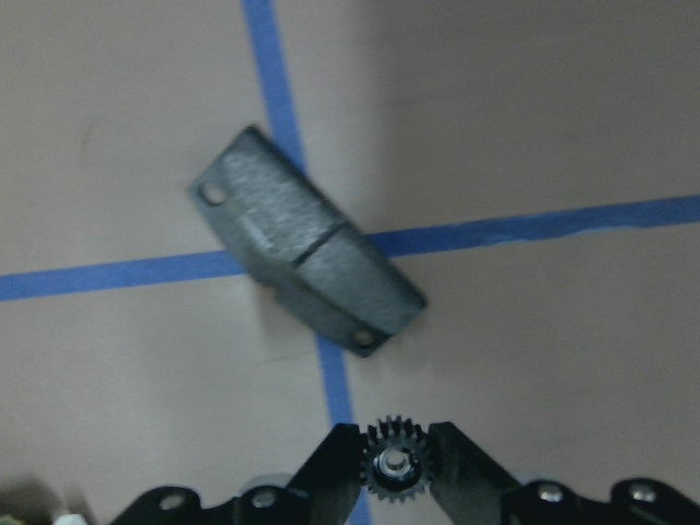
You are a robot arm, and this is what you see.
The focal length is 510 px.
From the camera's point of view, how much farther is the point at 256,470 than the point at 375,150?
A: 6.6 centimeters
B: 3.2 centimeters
B
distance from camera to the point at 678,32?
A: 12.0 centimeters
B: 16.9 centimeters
B
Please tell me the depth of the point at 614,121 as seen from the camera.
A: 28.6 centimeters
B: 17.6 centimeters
B
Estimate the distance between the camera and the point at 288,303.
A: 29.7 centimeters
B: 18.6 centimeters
B
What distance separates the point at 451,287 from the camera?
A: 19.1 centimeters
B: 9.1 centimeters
A
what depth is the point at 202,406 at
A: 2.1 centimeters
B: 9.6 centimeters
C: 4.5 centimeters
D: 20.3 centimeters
D
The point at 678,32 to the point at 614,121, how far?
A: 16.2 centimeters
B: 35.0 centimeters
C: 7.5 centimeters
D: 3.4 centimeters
D
